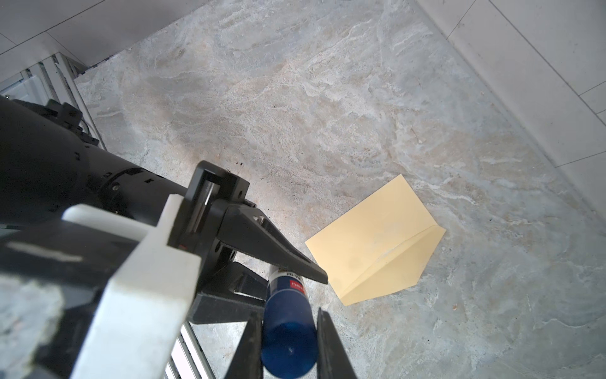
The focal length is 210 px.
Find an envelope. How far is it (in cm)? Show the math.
Position in the image: (373, 249)
Endpoints: (330, 284), (429, 213)
Size in pixels = sqrt((429 - 330)^2 + (284 - 213)^2) = 122 px
True size ≈ 22.1 cm
Distance from the camera = focal length * true size / size in pixels = 210 * 22.1 / 122 = 38.0 cm
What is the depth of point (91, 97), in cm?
45.1
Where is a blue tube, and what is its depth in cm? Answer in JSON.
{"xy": [289, 348], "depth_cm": 8.7}
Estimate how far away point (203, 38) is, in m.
0.47
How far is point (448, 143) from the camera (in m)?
0.42
